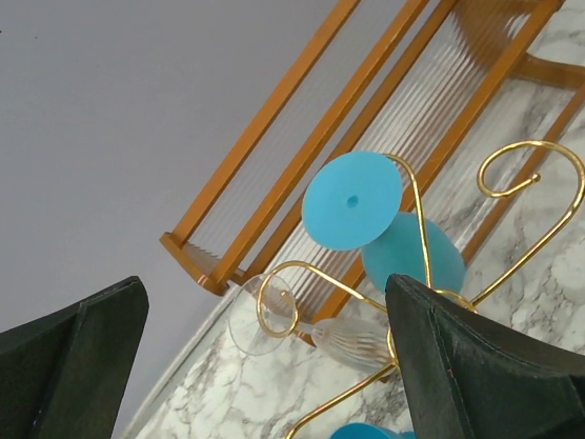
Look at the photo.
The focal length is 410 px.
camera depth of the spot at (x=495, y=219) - 551 mm
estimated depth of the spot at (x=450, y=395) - 94 mm
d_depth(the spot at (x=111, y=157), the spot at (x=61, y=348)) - 433 mm
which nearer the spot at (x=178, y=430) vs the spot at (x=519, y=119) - The spot at (x=519, y=119)
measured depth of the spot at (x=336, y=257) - 669 mm
